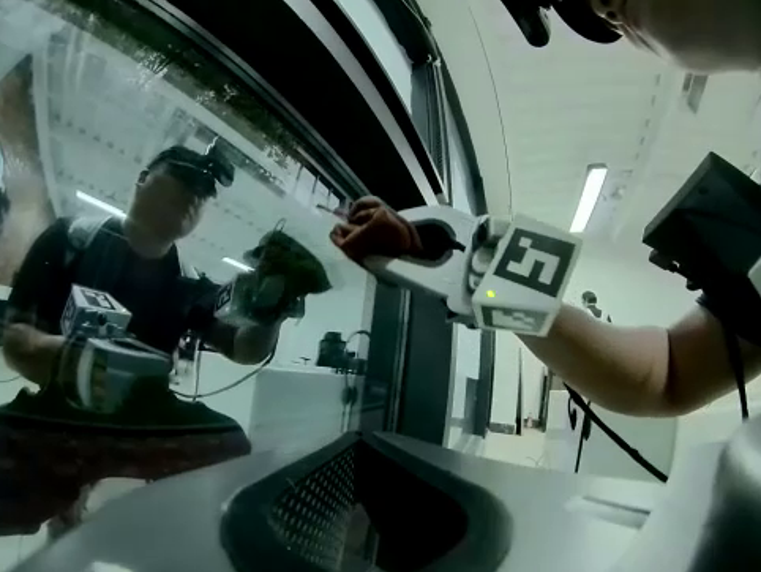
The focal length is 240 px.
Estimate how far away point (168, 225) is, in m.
0.178
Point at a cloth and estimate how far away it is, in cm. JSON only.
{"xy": [373, 229], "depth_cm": 21.6}
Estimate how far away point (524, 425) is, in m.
2.419
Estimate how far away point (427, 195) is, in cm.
40.3
